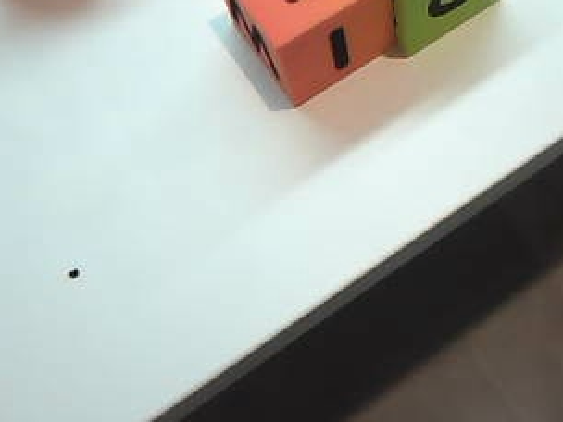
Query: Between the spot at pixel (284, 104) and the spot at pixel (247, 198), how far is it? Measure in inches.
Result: Approx. 1.7 in
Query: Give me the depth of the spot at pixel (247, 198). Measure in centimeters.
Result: Approx. 33.0 cm
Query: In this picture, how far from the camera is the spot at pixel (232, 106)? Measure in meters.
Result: Approx. 0.344 m
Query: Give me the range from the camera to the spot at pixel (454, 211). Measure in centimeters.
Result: Approx. 31.7 cm
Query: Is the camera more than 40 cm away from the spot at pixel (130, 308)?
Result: No
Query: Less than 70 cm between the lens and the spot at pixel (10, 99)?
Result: Yes
